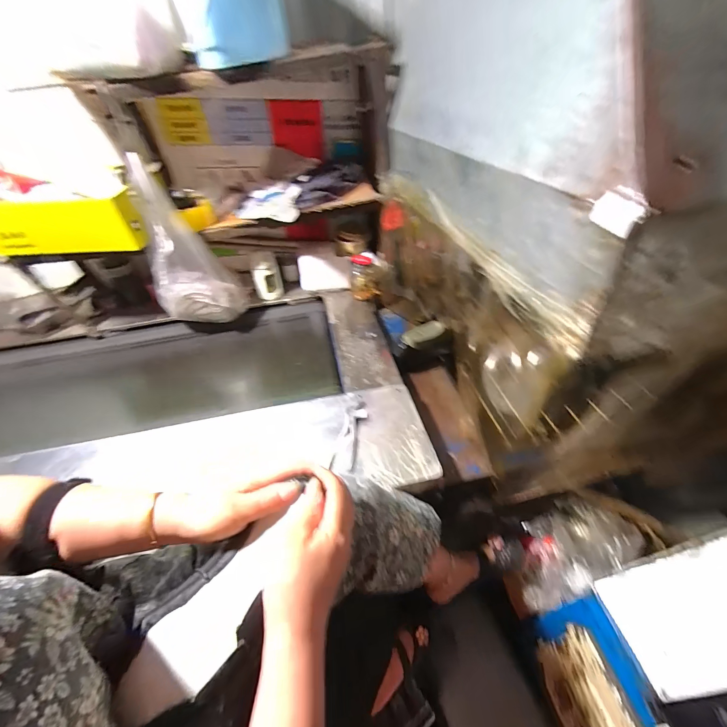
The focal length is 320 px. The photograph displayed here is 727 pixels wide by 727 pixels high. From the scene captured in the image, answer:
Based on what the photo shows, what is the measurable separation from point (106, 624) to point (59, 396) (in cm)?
88.9

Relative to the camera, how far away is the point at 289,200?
854mm

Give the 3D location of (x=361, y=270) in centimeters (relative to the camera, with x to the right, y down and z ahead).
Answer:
(-0.6, -28.3, 96.8)

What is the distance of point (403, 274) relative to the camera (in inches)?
39.42

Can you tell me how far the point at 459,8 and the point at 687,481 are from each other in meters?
1.333

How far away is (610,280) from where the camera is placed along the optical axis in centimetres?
30.3

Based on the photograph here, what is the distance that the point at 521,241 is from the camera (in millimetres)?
412

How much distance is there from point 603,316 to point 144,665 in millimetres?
549

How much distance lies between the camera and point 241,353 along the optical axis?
2.921 feet

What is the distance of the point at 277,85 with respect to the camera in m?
0.833

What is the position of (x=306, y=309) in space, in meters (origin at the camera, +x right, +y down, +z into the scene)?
(-0.186, -0.174, 1.031)

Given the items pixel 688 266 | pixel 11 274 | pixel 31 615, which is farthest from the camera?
pixel 11 274

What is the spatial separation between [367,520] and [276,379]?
466mm

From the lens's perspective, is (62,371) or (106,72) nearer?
(106,72)

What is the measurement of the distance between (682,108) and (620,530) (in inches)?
30.44

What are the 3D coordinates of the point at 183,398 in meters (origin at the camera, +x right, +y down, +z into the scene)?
(-0.465, 0.091, 0.821)

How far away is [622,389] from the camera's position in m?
0.455

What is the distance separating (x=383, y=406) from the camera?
664mm

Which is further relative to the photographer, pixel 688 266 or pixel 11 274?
pixel 11 274

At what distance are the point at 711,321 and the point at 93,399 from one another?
1295 mm

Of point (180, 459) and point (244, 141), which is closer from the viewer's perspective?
point (180, 459)

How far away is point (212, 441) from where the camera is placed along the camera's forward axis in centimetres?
64.2

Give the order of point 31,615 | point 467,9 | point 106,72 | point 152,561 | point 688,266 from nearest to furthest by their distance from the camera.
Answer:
point 31,615 < point 688,266 < point 152,561 < point 106,72 < point 467,9
